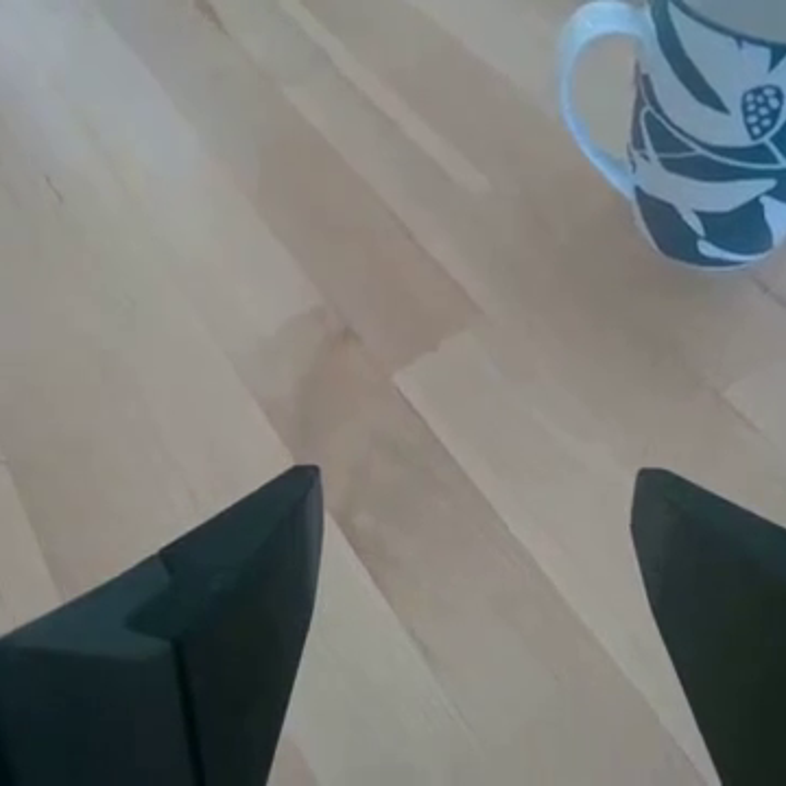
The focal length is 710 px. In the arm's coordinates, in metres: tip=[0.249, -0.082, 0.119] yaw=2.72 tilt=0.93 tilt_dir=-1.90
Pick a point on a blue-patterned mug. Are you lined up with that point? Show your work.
Blue-patterned mug: pixel (771, 77)
Spot straight below the gripper: (495, 677)
Error right in the picture ~ 0.087 m
Error up in the picture ~ 0.142 m
Picture right, in the arm's axes = (cos(yaw), sin(yaw)) = (cos(2.72), sin(2.72)) = (-0.912, 0.409)
Picture up, in the arm's axes = (-sin(yaw), cos(yaw)) = (-0.409, -0.912)
Move = error right * picture right + error up * picture up = 0.087 * (-0.912, 0.409) + 0.142 * (-0.409, -0.912) = (-0.137, -0.094) m
Goal = tip + move = (0.249, -0.082) + (-0.137, -0.094) = (0.112, -0.176) m
Length of the move = sqrt((-0.137)**2 + (-0.094)**2) = 0.166 m
Lined up (within 0.02 m)? 0.166 >= 0.02, so no
